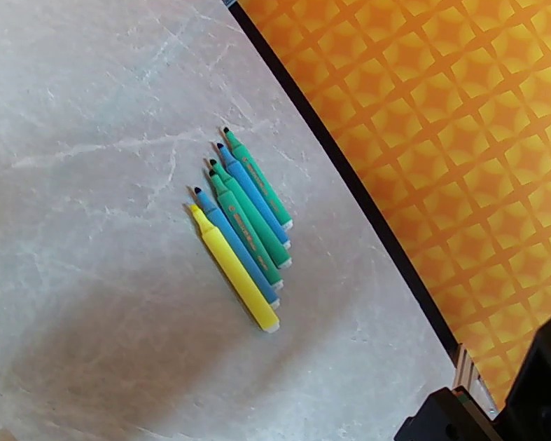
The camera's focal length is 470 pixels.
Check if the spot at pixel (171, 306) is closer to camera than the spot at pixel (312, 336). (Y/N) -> Y
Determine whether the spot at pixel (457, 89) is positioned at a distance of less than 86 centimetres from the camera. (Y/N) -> Y
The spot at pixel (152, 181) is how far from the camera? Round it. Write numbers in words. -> thirty-seven centimetres
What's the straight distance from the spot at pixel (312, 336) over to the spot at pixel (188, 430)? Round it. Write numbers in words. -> eighteen centimetres
